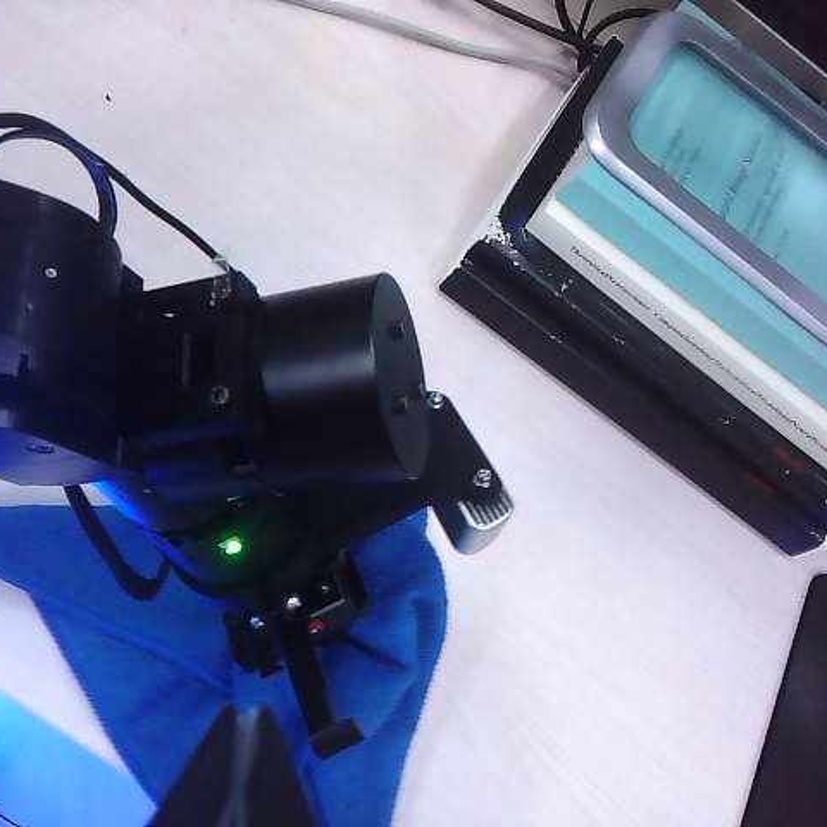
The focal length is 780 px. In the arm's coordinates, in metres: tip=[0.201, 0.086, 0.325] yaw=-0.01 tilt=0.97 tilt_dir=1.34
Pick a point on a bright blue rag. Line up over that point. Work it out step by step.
Bright blue rag: pixel (154, 664)
Going straight down, the gripper lands at: (103, 721)
Offset right in the picture ≈ 0.020 m
Offset up in the picture ≈ 0.025 m
Picture right, in the arm's axes = (cos(yaw), sin(yaw)) = (cos(-0.01), sin(-0.01)) = (1.000, -0.010)
Picture up, in the arm's axes = (-sin(yaw), cos(yaw)) = (0.010, 1.000)
Move = offset right × picture right + offset up × picture up = 0.020 × (1.000, -0.010) + 0.025 × (0.010, 1.000) = (0.020, 0.025) m
New position = tip + move = (0.201, 0.086) + (0.020, 0.025) = (0.221, 0.111) m
Distance to move = √(0.020² + 0.025²) = 0.032 m
Already lined up (within 0.02 m)? 0.032 ≥ 0.02, so no
